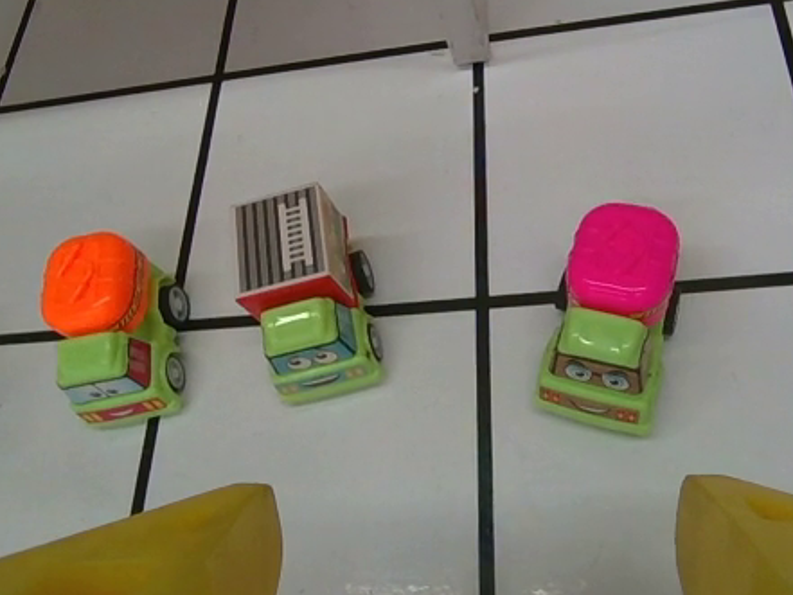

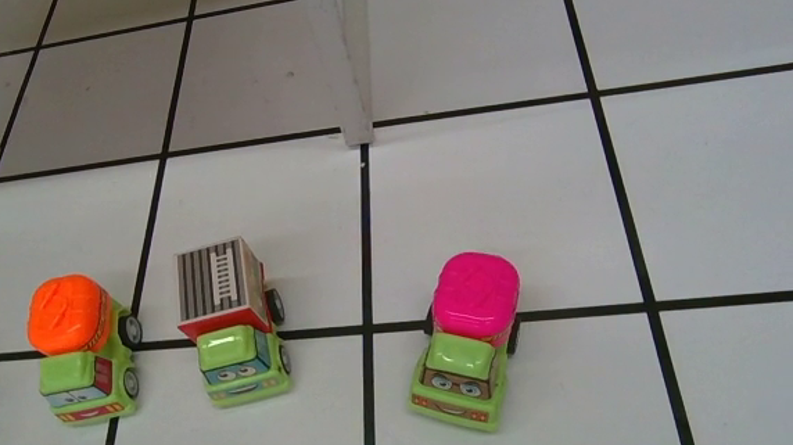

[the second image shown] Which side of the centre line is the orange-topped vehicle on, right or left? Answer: Left.
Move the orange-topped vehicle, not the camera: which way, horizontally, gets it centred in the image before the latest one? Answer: Right.
